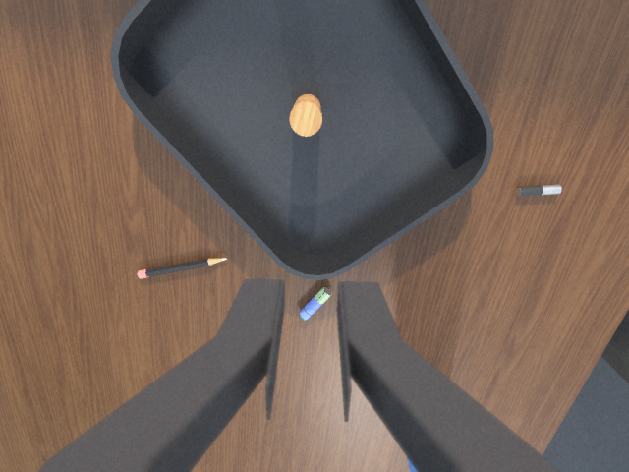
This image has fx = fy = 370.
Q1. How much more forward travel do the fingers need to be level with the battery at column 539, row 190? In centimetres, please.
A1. Approximately 30.4 centimeters.

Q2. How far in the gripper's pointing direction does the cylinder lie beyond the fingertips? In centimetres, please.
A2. Approximately 23.2 centimeters.

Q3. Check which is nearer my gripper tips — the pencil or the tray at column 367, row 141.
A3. The tray.

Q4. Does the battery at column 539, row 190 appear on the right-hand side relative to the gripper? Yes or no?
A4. Yes.

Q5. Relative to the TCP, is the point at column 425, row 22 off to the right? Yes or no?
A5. Yes.

